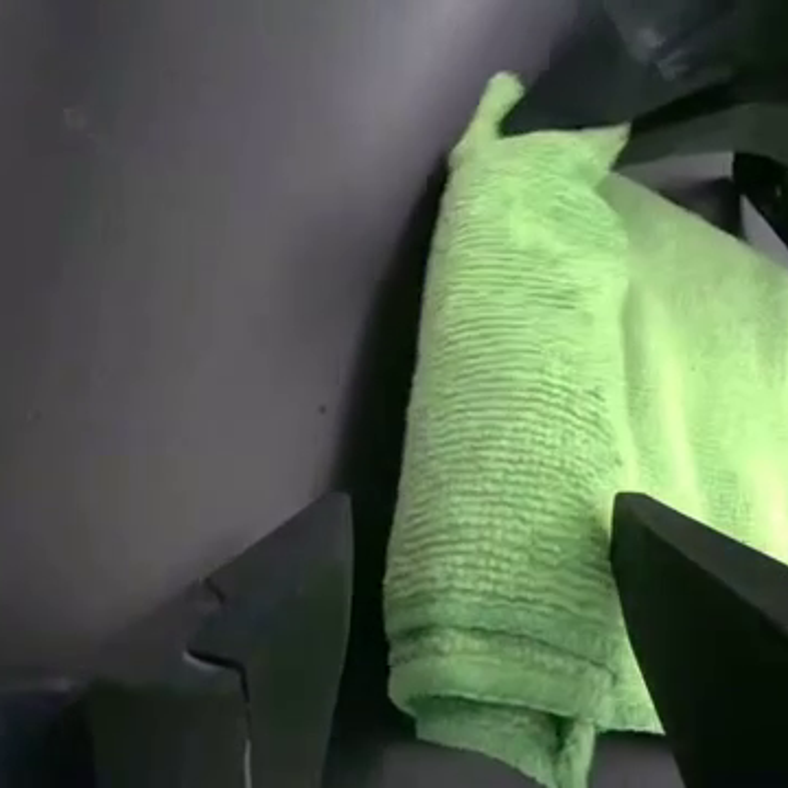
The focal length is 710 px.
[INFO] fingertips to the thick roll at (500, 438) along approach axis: 0.016m
